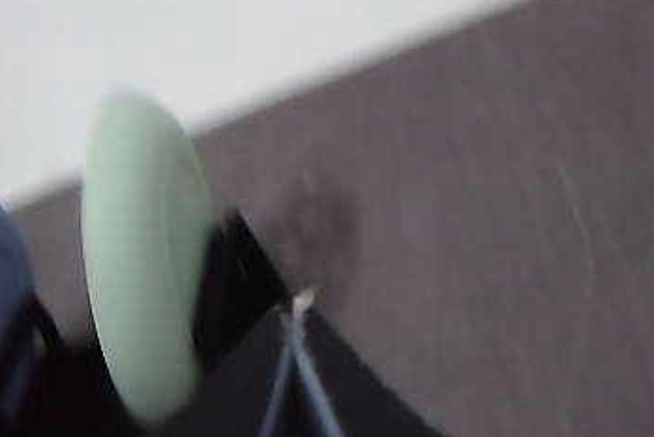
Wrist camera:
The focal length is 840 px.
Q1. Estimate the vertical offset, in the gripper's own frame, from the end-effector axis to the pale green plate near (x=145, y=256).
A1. 117 mm down.

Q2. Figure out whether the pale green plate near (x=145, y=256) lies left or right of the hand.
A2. Left.

